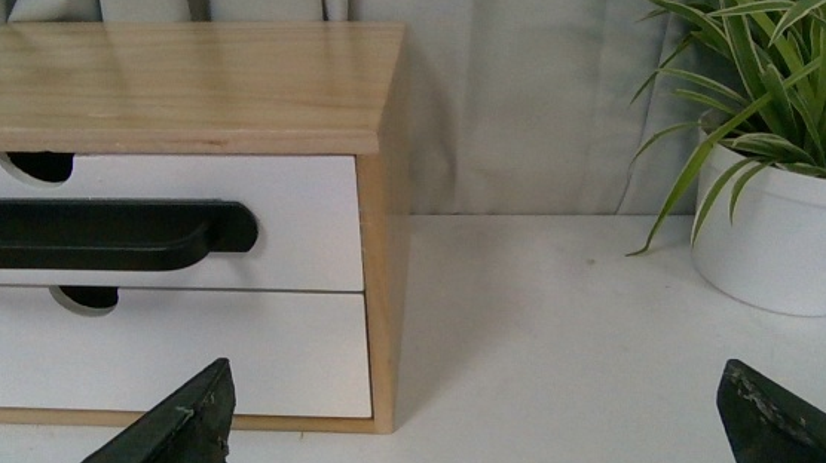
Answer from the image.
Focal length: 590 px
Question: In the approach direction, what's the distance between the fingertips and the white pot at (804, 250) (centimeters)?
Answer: 30.3 cm

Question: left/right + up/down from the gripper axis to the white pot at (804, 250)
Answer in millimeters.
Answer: 282 mm to the right, 156 mm down

